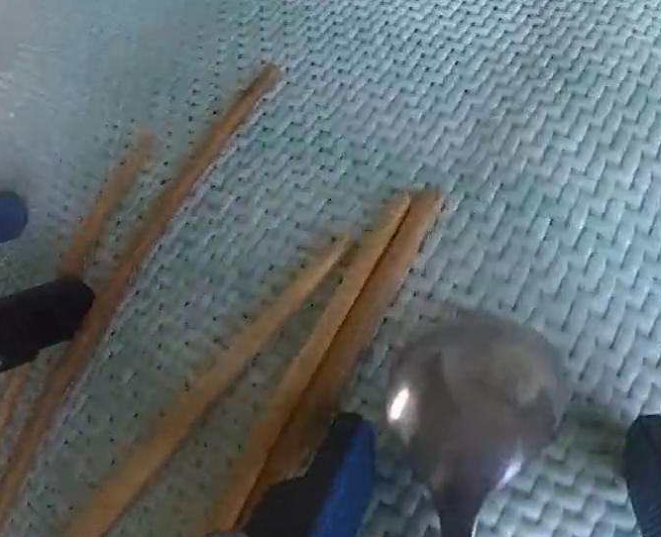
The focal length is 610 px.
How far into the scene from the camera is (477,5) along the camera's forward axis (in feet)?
0.601

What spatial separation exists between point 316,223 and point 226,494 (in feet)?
0.238

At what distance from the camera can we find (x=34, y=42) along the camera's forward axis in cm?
27.5

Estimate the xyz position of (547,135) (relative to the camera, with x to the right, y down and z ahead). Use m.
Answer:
(0.056, -0.035, 0.150)

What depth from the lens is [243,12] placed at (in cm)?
21.9

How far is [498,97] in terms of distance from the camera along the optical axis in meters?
0.160

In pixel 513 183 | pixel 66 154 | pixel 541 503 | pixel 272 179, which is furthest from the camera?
pixel 66 154

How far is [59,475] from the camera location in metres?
0.155

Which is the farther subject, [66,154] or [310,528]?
[66,154]

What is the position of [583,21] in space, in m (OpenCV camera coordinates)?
(0.074, -0.077, 0.165)

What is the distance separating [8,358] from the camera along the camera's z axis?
148 mm

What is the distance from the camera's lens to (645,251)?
0.128 metres

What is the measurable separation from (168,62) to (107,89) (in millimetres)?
29

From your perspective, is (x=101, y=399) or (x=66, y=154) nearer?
(x=101, y=399)

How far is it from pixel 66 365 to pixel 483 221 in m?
0.126

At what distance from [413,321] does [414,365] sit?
0.023m

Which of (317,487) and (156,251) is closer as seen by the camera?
(317,487)

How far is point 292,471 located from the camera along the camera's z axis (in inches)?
5.15

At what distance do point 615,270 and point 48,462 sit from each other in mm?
162

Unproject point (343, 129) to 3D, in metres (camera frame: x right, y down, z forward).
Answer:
(0.003, -0.040, 0.175)

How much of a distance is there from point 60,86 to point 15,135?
0.029m

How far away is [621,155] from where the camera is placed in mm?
140

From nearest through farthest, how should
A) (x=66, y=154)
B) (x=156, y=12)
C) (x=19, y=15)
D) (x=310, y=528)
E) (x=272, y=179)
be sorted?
(x=310, y=528)
(x=272, y=179)
(x=66, y=154)
(x=156, y=12)
(x=19, y=15)
